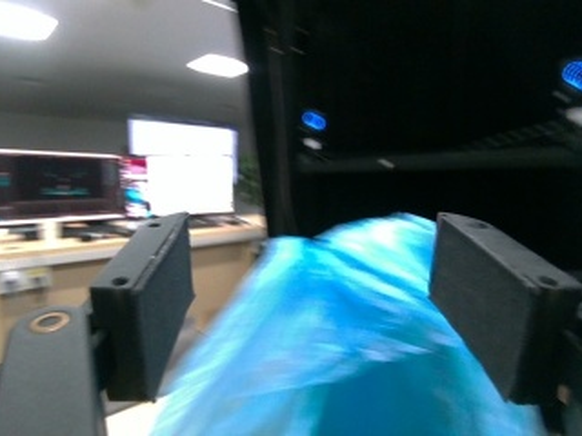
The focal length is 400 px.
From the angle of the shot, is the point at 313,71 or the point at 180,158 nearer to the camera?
the point at 313,71

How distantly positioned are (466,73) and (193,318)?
222.5 cm

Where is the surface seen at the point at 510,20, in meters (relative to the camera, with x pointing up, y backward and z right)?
(0.579, -1.168, 0.641)

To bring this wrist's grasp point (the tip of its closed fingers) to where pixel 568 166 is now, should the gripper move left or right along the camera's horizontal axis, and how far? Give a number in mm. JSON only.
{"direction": "right", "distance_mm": 718}

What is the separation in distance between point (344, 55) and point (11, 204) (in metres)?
1.611

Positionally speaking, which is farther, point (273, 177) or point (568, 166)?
point (273, 177)

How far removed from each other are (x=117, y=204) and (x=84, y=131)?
4.767 meters

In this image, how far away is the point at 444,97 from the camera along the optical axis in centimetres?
133.3

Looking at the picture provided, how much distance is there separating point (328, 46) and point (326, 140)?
392 mm

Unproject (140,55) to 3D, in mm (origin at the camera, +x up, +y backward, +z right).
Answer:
(2062, -4890, -1901)

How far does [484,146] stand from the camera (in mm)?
1249

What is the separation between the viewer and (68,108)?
6041mm

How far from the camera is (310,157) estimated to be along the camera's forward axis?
1729 mm

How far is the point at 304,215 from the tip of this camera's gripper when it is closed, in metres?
1.646

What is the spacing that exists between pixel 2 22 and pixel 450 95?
4.418m

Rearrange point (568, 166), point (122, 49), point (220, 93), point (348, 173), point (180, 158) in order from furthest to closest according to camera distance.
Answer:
point (220, 93) → point (122, 49) → point (180, 158) → point (348, 173) → point (568, 166)

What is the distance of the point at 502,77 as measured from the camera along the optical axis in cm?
119.8

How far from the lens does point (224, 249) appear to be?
6.845 feet

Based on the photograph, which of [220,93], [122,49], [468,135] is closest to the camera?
[468,135]

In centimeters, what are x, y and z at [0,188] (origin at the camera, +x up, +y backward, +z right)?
(13.4, -170.1, -129.9)

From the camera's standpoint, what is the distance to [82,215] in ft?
6.539

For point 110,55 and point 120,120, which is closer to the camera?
point 110,55

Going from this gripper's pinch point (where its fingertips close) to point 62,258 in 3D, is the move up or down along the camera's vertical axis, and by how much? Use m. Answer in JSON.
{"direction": "down", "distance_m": 0.157}

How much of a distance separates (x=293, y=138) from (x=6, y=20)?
3.800 m

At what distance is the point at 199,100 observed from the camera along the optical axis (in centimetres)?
650.1

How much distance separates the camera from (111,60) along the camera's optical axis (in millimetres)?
4898

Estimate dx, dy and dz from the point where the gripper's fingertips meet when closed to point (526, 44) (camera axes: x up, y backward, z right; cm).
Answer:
(50.4, -103.1, 66.7)
